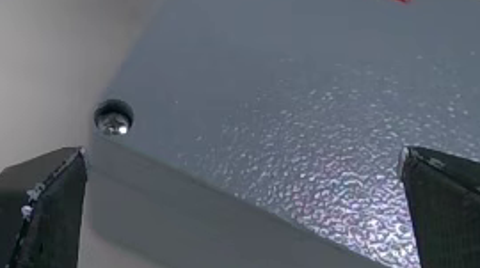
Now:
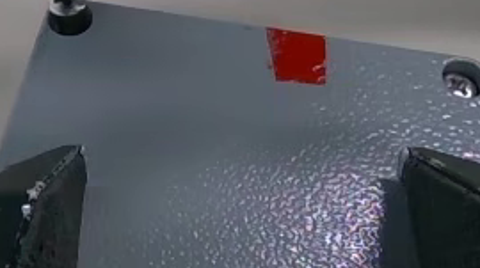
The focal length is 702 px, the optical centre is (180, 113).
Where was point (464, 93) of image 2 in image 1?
out of view
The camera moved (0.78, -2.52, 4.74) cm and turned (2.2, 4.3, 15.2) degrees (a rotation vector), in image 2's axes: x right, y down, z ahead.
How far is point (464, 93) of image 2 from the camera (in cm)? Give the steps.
Match in image 1: out of view, so can't triangulate
Estimated depth ≈ 11.2 cm
